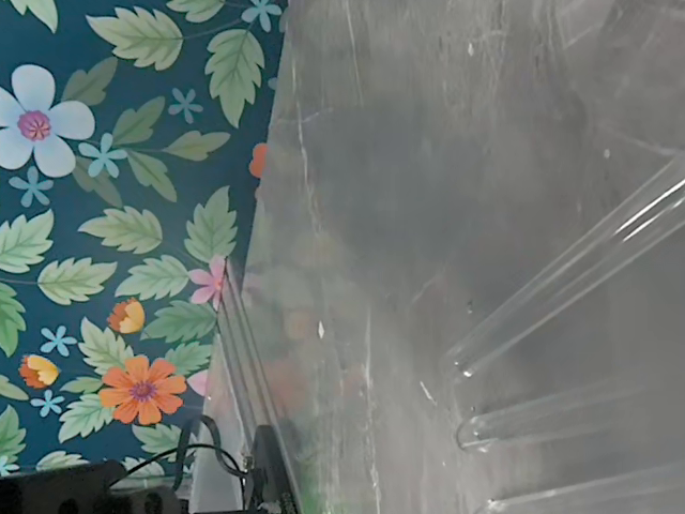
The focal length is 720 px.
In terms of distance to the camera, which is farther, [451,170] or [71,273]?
[71,273]

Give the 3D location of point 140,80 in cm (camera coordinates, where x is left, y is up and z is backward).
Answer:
(16.5, 13.3, -66.0)

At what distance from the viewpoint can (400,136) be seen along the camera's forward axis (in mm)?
379

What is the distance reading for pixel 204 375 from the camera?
2.671 ft

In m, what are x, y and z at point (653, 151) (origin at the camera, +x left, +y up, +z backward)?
(-0.093, 0.028, -0.213)

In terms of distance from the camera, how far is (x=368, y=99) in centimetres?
42.6

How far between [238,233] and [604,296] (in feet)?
1.792

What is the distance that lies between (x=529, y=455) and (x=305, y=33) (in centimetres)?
37.1

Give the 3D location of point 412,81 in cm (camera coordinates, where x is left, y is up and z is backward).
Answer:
(-3.8, 7.8, -37.2)

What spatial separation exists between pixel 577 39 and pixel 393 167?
5.59 inches

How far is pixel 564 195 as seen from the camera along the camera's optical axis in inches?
9.85

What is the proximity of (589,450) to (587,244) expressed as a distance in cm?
6.3

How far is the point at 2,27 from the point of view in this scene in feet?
2.038

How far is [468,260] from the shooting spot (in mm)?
305

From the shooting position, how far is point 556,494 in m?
0.235

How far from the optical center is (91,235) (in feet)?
2.334

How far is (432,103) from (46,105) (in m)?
0.419

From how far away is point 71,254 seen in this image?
2.349 ft

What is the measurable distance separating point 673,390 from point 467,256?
12.3 cm
